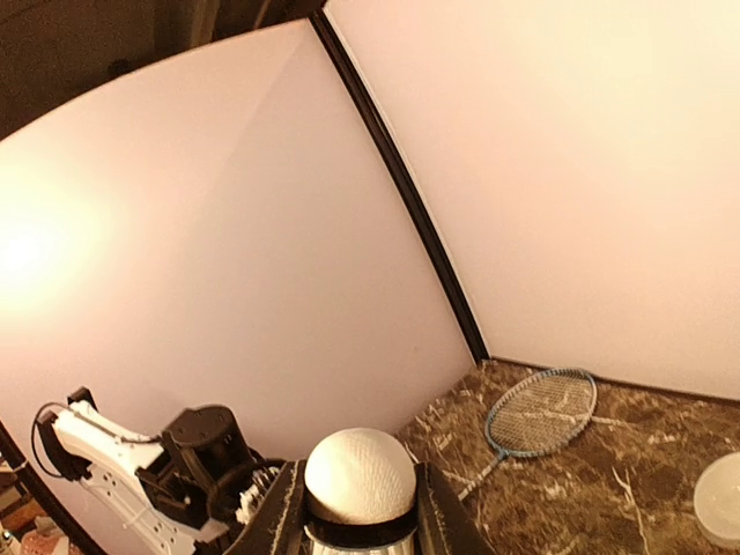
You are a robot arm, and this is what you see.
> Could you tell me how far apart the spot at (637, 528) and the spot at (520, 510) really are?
That's roughly 0.18 meters.
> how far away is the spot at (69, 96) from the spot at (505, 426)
3.40 meters or so.
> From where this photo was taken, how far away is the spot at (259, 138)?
Roughly 0.76 meters.
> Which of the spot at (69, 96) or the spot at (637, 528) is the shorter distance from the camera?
It's the spot at (637, 528).
